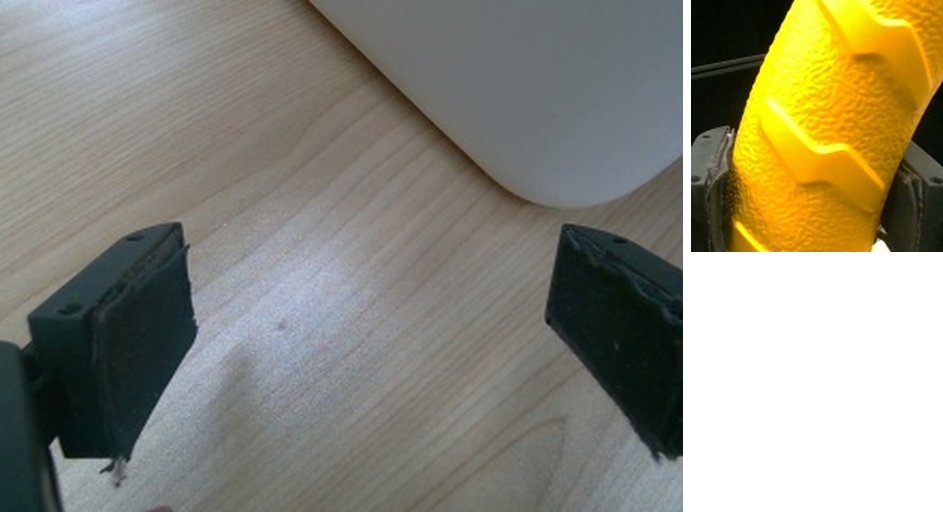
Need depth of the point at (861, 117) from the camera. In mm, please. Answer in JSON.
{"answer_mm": 68}
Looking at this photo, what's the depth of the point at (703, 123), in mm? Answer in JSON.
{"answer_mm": 1158}
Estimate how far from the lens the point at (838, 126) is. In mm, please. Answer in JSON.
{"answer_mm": 67}
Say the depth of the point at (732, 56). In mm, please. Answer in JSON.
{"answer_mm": 1197}
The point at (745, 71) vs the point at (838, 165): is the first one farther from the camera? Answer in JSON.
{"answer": true}
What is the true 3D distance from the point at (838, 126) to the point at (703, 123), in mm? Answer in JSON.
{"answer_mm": 1169}
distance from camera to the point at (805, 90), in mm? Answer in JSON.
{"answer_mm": 67}
